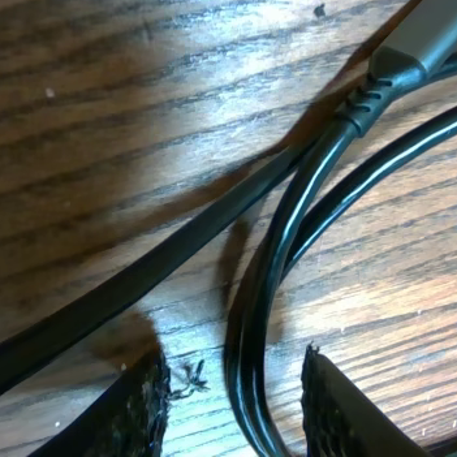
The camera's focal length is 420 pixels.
What lateral and vertical jog brings the TCP onto the line toward the grey plug located at (434,34)? Answer in a sentence. It may not be in the frame, in which case answer 'missing'.
Answer:
Correction is 3.8 centimeters to the right and 6.9 centimeters up.
